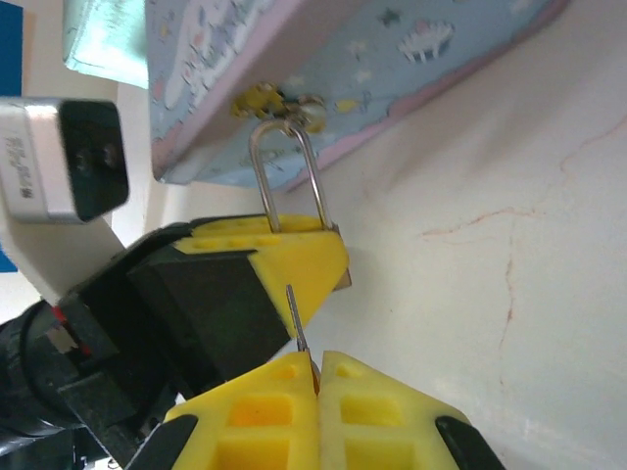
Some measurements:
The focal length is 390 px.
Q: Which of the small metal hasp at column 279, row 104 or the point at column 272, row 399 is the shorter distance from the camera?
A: The point at column 272, row 399
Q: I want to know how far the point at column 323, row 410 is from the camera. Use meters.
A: 0.065 m
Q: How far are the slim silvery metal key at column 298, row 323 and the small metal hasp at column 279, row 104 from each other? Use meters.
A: 0.078 m
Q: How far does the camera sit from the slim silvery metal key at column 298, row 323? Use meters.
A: 0.129 m
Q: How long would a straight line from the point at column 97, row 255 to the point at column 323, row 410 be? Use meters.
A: 0.132 m
